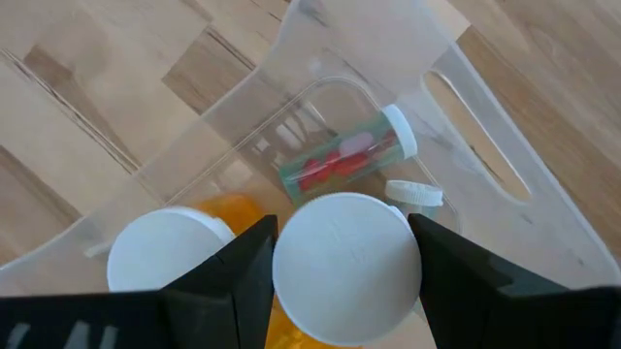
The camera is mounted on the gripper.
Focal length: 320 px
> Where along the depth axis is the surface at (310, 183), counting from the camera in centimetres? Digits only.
16.8
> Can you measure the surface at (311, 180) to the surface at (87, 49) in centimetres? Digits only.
13.9
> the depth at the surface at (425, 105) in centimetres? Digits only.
16.4
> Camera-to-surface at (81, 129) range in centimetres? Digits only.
17.0
